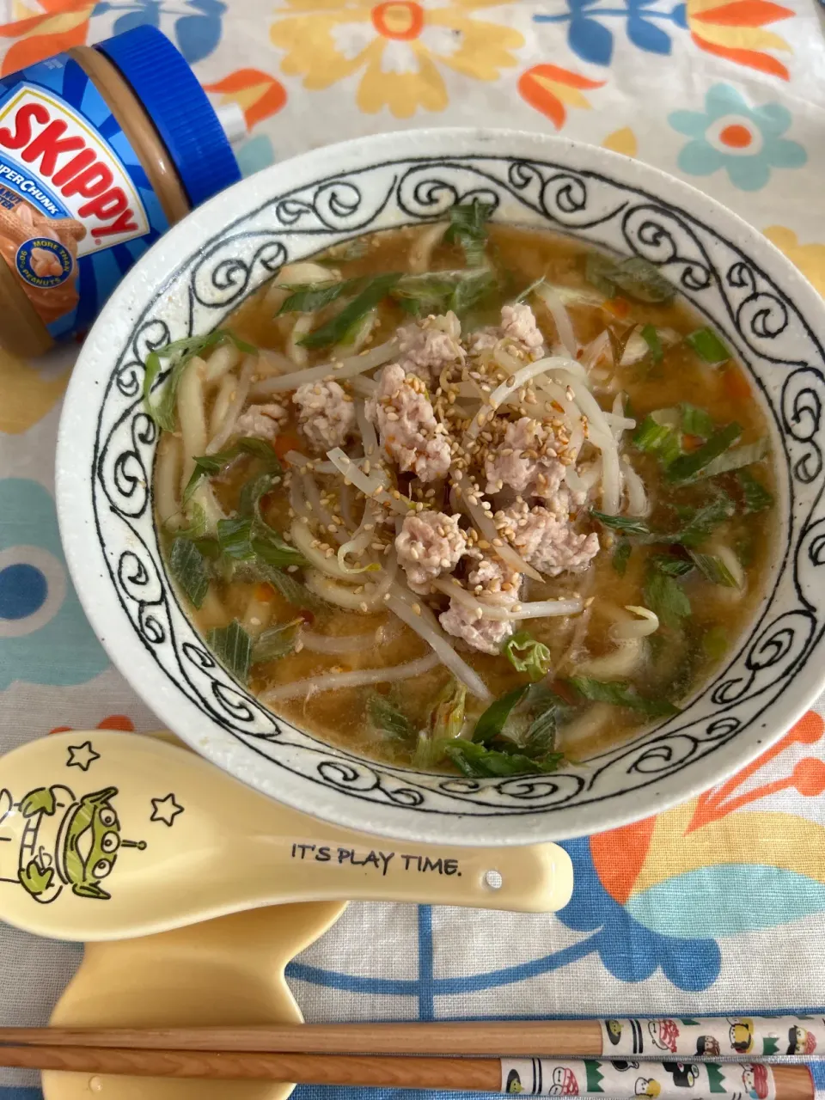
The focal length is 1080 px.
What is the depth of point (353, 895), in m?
0.32
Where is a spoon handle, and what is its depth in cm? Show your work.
Location: (426, 873)
Opposite edges: (247, 856), (571, 883)
Span in the image = √((571 - 247)² + (883 - 856)²) = 325 px
Real span ≈ 9.6 cm
Depth = focal length × real span / span in the image = 1080 × 9.6 / 325 = 31.9 cm
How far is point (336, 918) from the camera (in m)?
0.32
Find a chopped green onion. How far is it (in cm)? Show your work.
Location: (496, 760)
Opposite edges: (444, 754), (559, 766)
Span in the image = √((559 - 444)² + (766 - 754)²) = 116 px
Real span ≈ 3.2 cm
Depth = focal length × real span / span in the image = 1080 × 3.2 / 116 = 29.8 cm
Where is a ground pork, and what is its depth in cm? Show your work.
Location: (409, 424)
Opposite edges: (383, 369), (435, 479)
Span in the image = √((435 - 383)² + (479 - 369)²) = 122 px
Real span ≈ 3.6 cm
Depth = focal length × real span / span in the image = 1080 × 3.6 / 122 = 31.9 cm
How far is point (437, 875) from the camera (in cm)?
32.0
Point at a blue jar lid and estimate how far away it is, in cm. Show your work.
Location: (175, 109)
Opposite edges: (129, 32), (221, 188)
Span in the image = √((221 - 129)² + (188 - 32)²) = 181 px
Real span ≈ 6.1 cm
Depth = focal length × real span / span in the image = 1080 × 6.1 / 181 = 36.4 cm
